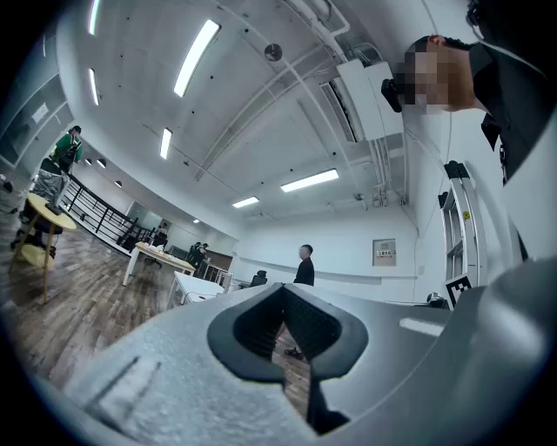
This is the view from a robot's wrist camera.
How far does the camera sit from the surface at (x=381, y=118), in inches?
The surface at (x=381, y=118) appears at a camera distance of 42.3 inches.
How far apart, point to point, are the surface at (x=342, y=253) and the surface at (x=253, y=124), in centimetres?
The distance of the surface at (x=342, y=253) from the surface at (x=253, y=124) is about 329.4 centimetres.
